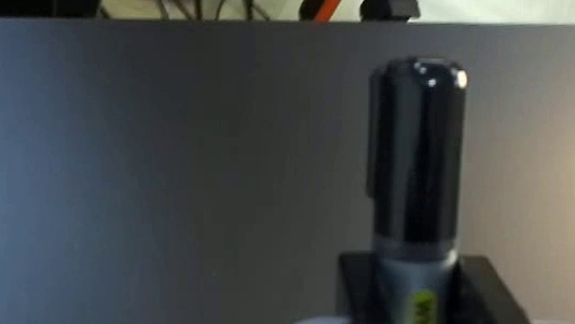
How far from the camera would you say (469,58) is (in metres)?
0.496

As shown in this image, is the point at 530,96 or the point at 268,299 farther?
the point at 530,96

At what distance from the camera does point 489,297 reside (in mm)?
147

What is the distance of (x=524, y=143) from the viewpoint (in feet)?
1.585

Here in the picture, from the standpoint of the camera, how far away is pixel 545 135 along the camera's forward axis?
49.0 centimetres

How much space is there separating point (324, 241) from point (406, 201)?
26.2 cm

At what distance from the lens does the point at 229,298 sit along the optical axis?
0.387m

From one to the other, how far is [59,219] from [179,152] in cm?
7.0

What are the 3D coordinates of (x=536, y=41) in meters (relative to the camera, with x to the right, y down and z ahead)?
(0.160, -0.077, 0.519)

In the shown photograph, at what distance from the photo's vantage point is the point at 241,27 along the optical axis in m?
0.453

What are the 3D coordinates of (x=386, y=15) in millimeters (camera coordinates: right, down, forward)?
(65, -96, 532)

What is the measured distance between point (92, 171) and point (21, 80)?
0.059 metres

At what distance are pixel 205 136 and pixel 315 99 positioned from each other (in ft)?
0.228

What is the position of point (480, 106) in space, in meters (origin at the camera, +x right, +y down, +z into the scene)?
(0.117, -0.033, 0.484)

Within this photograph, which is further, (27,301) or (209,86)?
(209,86)

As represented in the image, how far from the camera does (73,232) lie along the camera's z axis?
1.235ft

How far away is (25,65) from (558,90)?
321mm

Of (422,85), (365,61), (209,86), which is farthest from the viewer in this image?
(365,61)

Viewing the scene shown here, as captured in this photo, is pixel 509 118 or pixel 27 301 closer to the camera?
pixel 27 301

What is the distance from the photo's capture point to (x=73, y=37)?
0.418m

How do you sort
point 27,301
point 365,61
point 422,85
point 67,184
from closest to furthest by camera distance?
point 422,85, point 27,301, point 67,184, point 365,61

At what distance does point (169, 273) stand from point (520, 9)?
1.253 m

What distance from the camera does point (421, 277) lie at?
158 millimetres
